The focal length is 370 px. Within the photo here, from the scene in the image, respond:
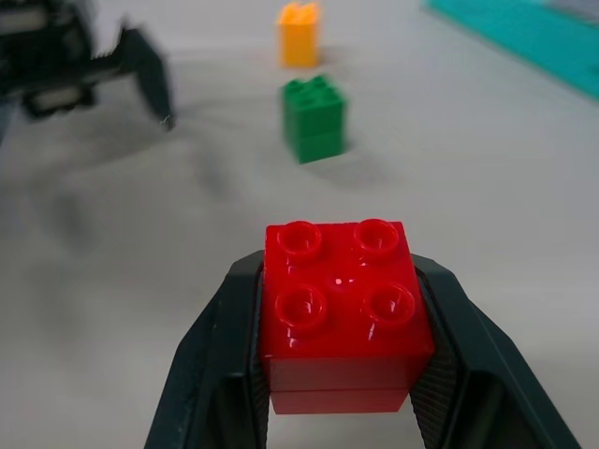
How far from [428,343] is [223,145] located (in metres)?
0.200

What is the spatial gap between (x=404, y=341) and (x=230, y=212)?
0.479ft

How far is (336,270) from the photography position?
7.3 centimetres

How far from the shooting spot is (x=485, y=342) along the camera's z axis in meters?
0.061

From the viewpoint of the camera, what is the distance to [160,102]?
0.534ft

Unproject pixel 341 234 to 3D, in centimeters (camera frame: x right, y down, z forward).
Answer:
(1.0, 0.2, 7.9)

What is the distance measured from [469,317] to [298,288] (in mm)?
31

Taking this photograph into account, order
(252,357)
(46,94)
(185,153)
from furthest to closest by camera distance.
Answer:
(185,153), (46,94), (252,357)

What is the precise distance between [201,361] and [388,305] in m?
0.034

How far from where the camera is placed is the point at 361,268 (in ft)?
0.240

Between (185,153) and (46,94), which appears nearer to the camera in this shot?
(46,94)

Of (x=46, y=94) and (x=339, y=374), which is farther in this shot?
(x=46, y=94)

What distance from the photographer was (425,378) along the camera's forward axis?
70mm

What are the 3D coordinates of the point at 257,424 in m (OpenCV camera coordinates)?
(-0.006, 0.035, 0.064)

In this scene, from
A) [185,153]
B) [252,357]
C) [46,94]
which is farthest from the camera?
[185,153]

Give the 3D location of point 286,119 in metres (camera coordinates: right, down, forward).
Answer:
(-0.005, -0.064, 0.226)

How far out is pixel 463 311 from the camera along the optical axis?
67 millimetres

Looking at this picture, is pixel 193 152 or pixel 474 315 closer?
pixel 474 315

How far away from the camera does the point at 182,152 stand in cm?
23.3

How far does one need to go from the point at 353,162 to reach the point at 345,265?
0.162 m

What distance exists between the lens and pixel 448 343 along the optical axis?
0.062 meters

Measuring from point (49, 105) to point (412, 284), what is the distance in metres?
0.205

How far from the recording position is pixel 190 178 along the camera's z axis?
217 millimetres
